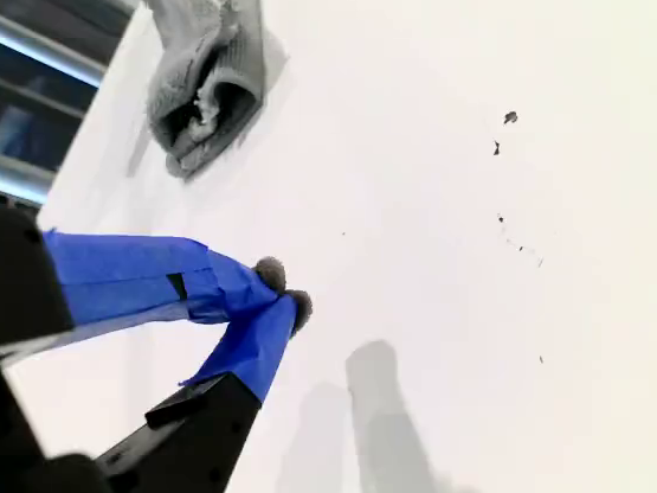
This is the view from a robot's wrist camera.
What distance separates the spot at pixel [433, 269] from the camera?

About 16.7 cm.

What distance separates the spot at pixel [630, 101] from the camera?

About 13.7 cm.

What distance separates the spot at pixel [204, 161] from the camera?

About 34.1 cm.

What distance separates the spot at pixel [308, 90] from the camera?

About 27.2 cm.

